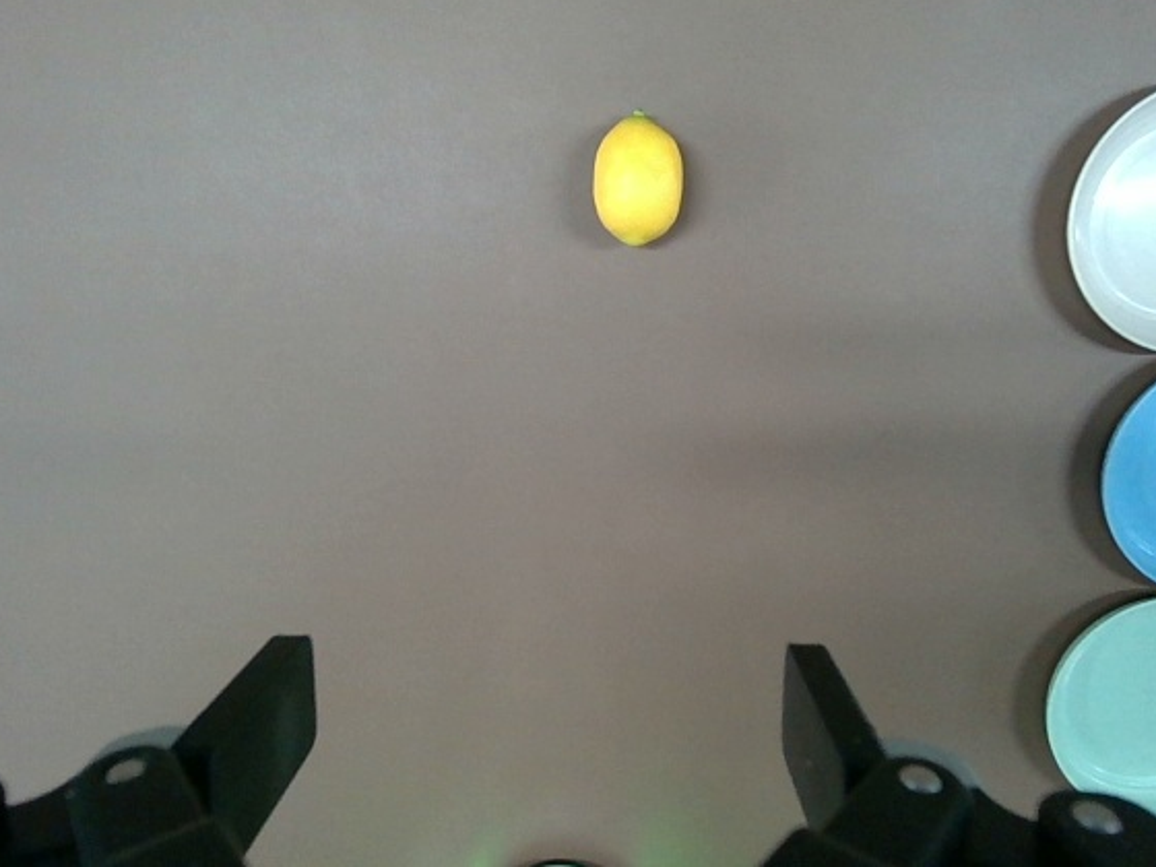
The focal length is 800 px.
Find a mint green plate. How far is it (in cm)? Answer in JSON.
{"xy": [1152, 692], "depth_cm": 64.5}
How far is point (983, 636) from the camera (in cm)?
65.1
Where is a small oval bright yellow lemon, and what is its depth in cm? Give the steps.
Pixel: (638, 159)
Edge pixels: (637, 112), (637, 244)
Span in pixels = 244 - 112 = 132 px
Physical span ~ 9.0 cm
Distance = focal length * physical span / span in pixels = 800 * 9.0 / 132 = 54.5 cm
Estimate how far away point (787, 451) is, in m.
0.628
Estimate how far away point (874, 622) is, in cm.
65.0
